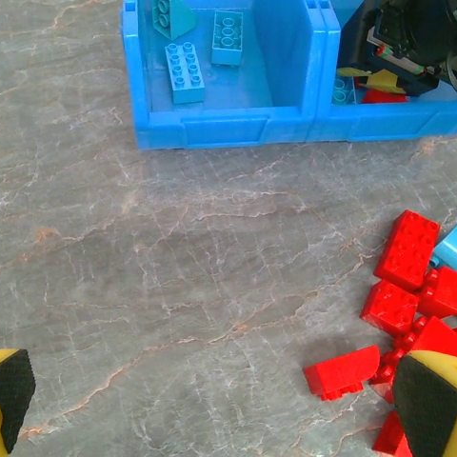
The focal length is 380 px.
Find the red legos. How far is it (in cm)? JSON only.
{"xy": [414, 248], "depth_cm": 30.8}
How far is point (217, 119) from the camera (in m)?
0.31
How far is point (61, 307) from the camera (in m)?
0.29
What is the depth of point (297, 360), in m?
0.28
